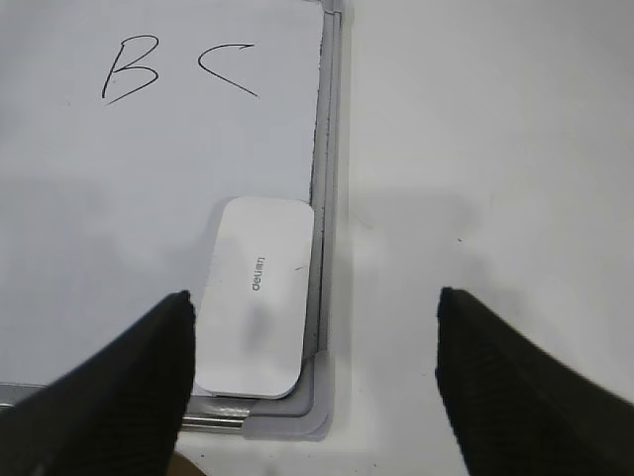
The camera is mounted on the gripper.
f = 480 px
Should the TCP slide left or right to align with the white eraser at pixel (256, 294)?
Left.
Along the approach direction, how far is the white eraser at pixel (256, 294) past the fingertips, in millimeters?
Around 143 millimeters.
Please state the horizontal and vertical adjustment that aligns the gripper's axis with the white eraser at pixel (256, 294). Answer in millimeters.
32 millimeters to the left; 84 millimeters down.
